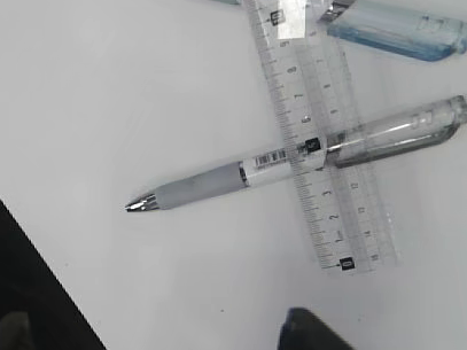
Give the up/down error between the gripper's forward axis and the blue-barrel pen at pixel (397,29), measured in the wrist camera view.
47 mm up
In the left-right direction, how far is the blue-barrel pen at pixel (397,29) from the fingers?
91 mm to the right
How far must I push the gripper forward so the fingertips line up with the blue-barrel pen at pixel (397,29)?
113 mm
